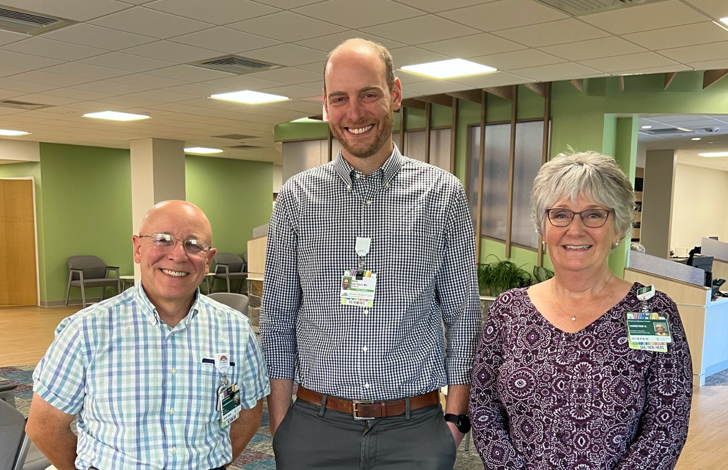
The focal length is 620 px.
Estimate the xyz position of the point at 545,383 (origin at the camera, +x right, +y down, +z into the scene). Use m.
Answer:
(0.50, 0.41, 1.70)

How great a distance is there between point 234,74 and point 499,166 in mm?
4121

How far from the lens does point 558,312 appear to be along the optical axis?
1.79 metres

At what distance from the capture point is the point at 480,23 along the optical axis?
15.3 feet

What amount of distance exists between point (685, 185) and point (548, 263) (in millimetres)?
10434

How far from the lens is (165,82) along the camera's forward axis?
275 inches

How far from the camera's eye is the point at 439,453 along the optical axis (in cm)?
184

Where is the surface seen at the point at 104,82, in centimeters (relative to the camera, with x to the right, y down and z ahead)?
(-293, -172, 703)

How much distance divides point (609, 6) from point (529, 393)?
11.5 ft

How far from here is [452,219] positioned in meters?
2.00

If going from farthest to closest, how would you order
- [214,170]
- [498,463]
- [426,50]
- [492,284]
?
[214,170] > [492,284] > [426,50] > [498,463]

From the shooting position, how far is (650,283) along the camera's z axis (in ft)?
25.0

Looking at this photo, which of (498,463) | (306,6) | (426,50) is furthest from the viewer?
(426,50)

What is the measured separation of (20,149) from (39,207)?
4.03 feet

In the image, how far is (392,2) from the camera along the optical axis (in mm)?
4195

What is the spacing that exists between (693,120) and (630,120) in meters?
1.53

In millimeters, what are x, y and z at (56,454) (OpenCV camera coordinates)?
(-932, 664, 1886)

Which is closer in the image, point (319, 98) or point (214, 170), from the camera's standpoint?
point (319, 98)

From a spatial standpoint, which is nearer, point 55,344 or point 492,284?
point 55,344

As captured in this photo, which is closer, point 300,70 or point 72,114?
point 300,70

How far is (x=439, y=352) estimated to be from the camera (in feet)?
6.48

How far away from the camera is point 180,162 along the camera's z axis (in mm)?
12547

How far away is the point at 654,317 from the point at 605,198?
0.34 meters
